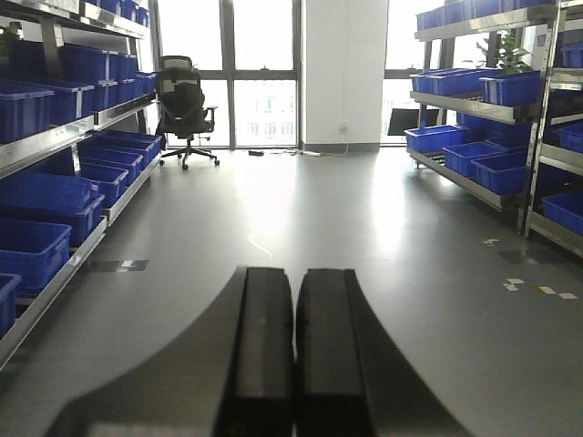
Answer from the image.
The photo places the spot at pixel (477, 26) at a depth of 2.9 m.
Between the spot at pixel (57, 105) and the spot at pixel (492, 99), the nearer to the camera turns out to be the spot at pixel (57, 105).
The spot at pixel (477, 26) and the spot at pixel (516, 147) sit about 1.0 m from each other.
